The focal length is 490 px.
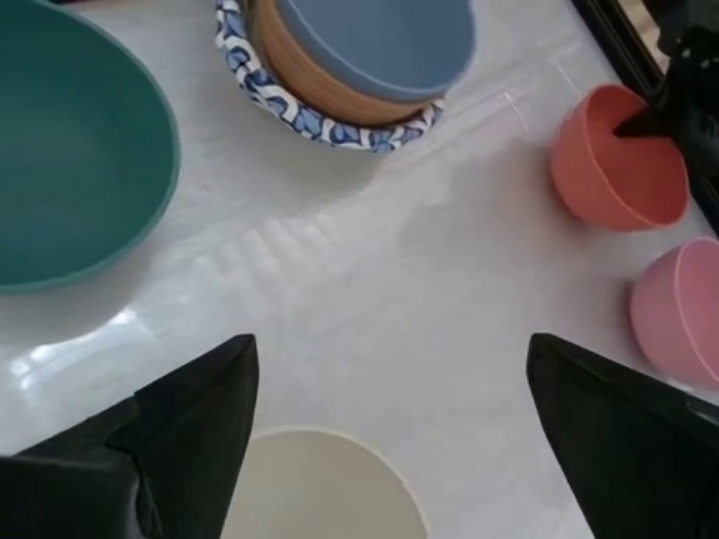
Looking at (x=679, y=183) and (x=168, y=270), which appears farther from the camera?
(x=679, y=183)

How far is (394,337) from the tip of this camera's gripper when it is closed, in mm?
268

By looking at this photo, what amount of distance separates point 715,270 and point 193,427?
1.975ft

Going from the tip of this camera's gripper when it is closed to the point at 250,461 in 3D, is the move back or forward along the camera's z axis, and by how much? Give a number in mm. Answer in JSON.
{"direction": "forward", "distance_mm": 142}

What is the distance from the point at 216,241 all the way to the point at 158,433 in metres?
0.28

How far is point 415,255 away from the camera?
408 mm

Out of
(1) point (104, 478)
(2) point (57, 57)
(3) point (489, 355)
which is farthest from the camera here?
(3) point (489, 355)

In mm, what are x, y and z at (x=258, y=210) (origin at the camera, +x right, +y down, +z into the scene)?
(-73, -43, 351)

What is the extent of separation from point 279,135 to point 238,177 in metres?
0.05

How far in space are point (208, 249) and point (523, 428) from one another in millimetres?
294

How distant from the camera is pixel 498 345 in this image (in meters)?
0.42

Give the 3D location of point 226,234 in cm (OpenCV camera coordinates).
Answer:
(-9.2, -2.4, 33.4)

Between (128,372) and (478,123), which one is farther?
(478,123)

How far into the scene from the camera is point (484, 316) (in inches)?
16.73

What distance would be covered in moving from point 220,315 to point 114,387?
2.96 inches

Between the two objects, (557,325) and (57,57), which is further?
(557,325)

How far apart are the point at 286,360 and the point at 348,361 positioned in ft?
0.15

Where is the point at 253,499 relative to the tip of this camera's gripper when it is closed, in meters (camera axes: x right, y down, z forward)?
(-0.067, 0.110, 0.160)

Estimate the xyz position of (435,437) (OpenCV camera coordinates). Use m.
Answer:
(0.057, 0.127, 0.365)

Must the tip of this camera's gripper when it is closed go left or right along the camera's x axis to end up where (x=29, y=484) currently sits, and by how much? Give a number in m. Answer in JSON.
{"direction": "left", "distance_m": 0.036}

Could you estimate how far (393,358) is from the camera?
1.208 ft

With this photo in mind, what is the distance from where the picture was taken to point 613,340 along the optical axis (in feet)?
1.64

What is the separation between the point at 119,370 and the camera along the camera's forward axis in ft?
0.91

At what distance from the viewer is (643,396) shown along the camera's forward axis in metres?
0.07

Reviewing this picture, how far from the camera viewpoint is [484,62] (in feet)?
1.75

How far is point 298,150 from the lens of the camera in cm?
38.3

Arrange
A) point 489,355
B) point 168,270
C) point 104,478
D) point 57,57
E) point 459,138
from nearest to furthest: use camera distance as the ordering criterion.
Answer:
point 104,478 < point 57,57 < point 168,270 < point 489,355 < point 459,138
